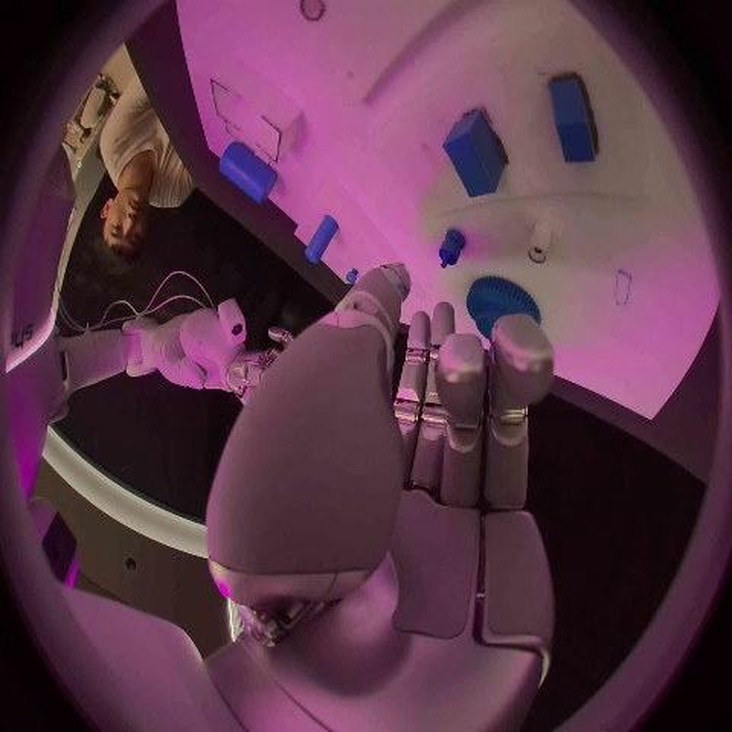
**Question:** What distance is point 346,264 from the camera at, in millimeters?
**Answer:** 252

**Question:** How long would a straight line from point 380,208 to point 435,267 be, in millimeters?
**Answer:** 60

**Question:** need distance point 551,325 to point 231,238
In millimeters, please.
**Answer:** 914

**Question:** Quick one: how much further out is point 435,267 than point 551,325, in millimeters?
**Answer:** 48

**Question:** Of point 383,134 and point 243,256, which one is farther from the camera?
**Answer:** point 243,256

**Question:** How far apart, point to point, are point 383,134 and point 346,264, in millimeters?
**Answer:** 173

